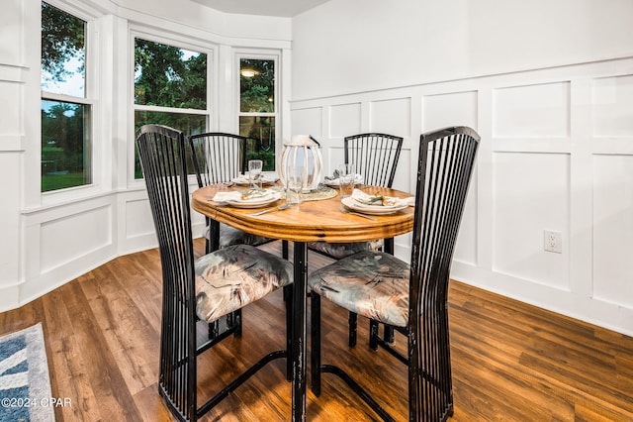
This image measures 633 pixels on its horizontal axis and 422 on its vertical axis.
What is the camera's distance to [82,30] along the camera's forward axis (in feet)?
8.87

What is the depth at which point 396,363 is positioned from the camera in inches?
63.1

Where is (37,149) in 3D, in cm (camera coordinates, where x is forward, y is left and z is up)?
(222, 185, 41)

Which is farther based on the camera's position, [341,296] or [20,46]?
[20,46]

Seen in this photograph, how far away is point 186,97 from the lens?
354 centimetres

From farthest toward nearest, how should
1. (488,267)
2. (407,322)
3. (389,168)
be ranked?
(389,168) → (488,267) → (407,322)

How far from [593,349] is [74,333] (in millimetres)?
2733

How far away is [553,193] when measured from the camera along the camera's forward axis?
210 centimetres

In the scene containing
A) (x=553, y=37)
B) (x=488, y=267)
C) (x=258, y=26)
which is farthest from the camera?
(x=258, y=26)

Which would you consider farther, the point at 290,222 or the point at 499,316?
the point at 499,316

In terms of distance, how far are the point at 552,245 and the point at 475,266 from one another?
1.71 feet

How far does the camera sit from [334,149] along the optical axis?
3416mm

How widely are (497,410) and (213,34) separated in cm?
391

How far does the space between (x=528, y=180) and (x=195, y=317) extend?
215 centimetres

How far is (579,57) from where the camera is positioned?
1944 mm

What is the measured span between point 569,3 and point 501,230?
1.41 meters

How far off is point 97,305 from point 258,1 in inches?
122

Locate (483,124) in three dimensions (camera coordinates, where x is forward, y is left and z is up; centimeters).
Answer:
(234, -116, 60)

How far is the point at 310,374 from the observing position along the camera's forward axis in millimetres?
1540

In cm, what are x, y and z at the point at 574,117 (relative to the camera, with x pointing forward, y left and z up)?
(197, -152, 55)

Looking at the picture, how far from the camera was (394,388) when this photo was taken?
1.43 meters

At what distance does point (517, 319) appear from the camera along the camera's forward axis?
2.01 m

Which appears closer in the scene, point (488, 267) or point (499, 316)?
point (499, 316)
